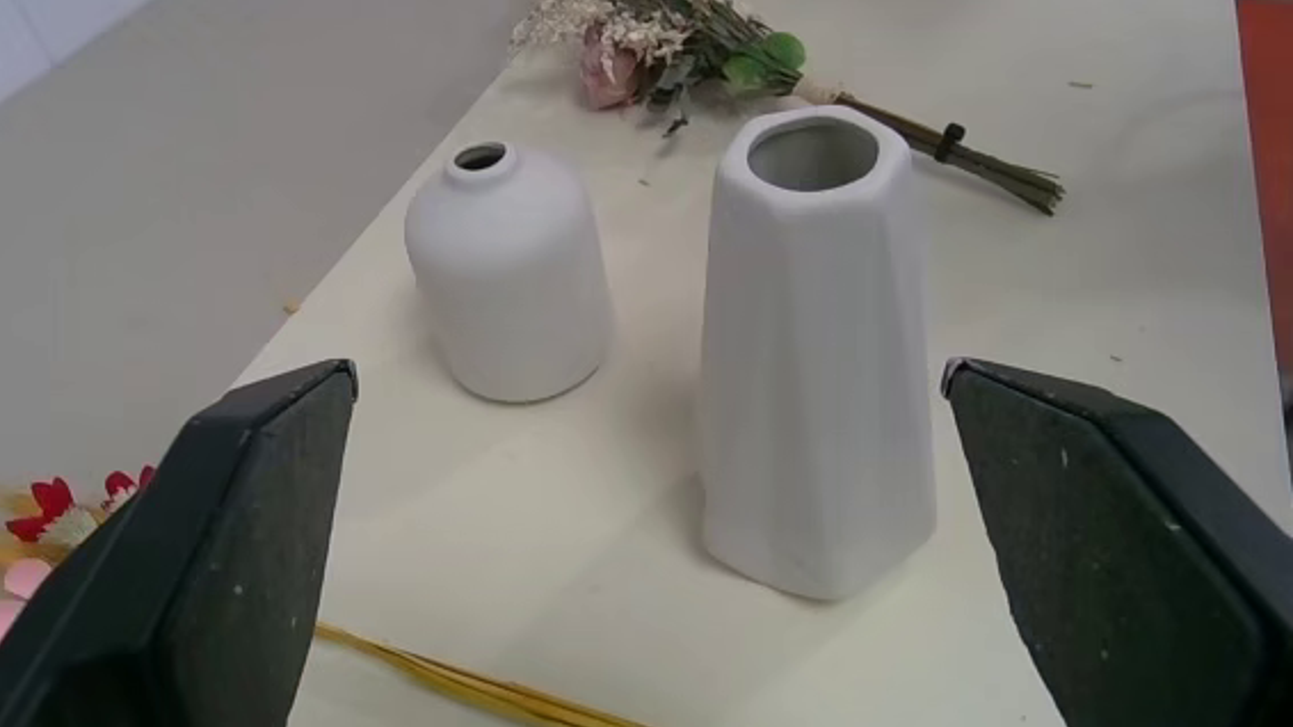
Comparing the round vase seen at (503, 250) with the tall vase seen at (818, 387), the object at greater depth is the round vase.
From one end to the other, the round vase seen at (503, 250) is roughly 9 cm.
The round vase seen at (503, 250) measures 6 cm across.
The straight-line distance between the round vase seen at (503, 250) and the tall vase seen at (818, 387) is 11 cm.
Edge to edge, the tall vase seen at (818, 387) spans 5 cm.
